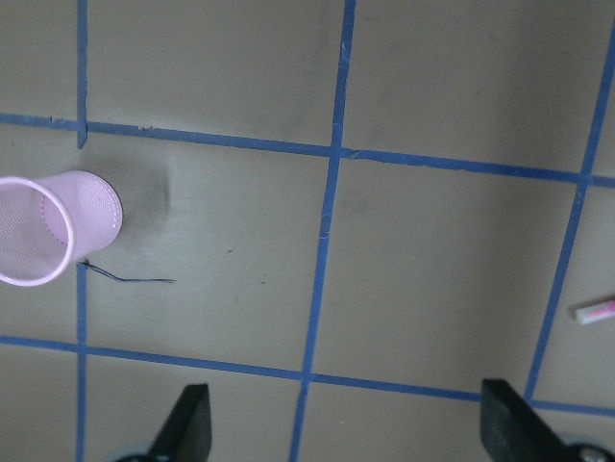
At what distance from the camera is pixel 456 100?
0.41 metres

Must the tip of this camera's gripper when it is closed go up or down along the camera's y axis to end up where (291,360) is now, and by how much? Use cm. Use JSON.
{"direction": "down", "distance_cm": 8.1}

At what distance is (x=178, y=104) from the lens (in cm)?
42.5

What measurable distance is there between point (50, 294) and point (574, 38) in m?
0.57

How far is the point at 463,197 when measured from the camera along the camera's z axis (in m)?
0.43

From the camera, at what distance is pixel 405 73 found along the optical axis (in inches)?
16.14

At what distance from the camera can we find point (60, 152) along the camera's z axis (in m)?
0.44

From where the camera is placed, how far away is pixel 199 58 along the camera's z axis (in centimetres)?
41.5

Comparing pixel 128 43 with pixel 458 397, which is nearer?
pixel 128 43

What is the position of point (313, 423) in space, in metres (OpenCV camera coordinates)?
(0.005, 0.214, 0.496)

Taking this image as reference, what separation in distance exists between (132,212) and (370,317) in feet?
0.87

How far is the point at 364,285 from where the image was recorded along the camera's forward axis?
0.46m

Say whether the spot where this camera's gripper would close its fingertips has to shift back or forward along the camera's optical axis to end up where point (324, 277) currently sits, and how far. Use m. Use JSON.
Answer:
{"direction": "forward", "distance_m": 0.297}

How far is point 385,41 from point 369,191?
0.14 metres

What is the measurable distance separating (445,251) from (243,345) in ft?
0.76

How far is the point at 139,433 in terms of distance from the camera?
1.671ft

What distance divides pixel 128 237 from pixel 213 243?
88 millimetres

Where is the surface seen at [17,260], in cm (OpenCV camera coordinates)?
(-25.5, 2.6, 38.9)

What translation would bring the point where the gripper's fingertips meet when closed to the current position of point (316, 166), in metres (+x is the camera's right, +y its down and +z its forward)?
(-0.005, -0.120, 0.272)

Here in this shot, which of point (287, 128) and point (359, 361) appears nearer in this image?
point (287, 128)

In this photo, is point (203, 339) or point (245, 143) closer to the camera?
point (245, 143)

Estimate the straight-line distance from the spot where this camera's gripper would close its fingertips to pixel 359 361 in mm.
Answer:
329

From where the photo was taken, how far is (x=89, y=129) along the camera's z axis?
1.423 ft

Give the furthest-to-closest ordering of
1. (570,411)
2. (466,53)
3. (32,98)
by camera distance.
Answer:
1. (570,411)
2. (32,98)
3. (466,53)

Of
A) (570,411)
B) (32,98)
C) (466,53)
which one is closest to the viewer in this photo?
(466,53)

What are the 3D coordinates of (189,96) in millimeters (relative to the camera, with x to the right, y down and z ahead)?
(-113, -127, 423)

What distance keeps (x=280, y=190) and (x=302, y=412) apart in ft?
0.81
